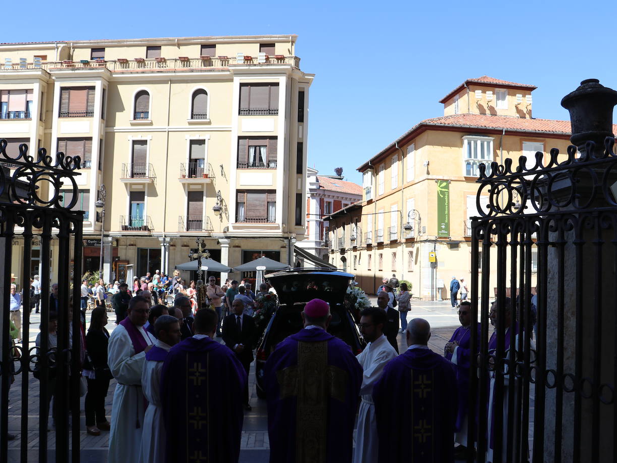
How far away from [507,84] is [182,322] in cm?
3573

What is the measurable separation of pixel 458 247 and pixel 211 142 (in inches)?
622

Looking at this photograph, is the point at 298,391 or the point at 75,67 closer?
the point at 298,391

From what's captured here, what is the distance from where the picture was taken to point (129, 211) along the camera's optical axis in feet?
105

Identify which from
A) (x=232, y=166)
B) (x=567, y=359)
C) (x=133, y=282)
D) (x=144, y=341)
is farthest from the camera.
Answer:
(x=232, y=166)

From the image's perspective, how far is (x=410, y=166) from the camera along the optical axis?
3659 cm

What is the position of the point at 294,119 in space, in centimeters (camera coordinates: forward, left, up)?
(3142, 80, 633)

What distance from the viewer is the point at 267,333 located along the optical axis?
855cm

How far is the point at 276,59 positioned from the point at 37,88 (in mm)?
13670

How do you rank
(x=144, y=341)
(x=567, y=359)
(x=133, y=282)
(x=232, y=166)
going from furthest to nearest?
(x=232, y=166) > (x=133, y=282) > (x=144, y=341) > (x=567, y=359)

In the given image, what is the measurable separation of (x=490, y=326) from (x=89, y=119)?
24835 millimetres

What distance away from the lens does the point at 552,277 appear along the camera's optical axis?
14.8 ft

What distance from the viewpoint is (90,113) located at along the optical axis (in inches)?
1243

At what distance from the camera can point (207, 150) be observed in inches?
1248

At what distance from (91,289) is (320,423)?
1917 centimetres

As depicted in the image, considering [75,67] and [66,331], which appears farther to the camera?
[75,67]

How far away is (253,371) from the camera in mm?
11325

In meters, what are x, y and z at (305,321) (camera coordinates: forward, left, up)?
(4.83, 0.02, -0.78)

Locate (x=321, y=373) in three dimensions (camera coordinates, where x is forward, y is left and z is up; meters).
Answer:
(4.62, -0.10, -1.17)

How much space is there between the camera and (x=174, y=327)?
4.96 metres

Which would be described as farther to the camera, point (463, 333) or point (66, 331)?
point (463, 333)

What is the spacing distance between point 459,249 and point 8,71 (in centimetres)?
2794

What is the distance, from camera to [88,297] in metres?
21.4
